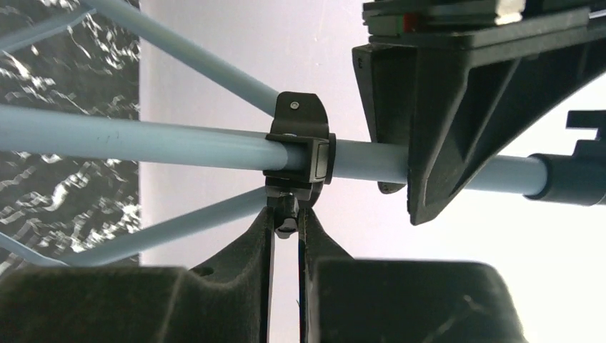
<question>Tell me which of point <555, 173> and point <127, 86> sits nearer to the lens.</question>
<answer>point <555, 173></answer>
<question>Tell me which of point <165, 100> and point <9, 196> sits nearer to the lens.</question>
<answer>point <9, 196></answer>
<question>Tell me which of point <392, 108> and point <83, 91> sits nearer to the lens.</question>
<answer>point <392, 108></answer>
<question>Estimate the true distance between point <555, 173> and point <127, 86>. (Unit: cm) Number only.</question>
<answer>52.7</answer>
<question>I want to know how far point <474, 96> is from the camera. (Unit: cm) Number only.</question>
<answer>11.4</answer>
<question>Point <165, 100> and point <83, 91>: distance (cm)? Number only.</question>
<answer>15.5</answer>
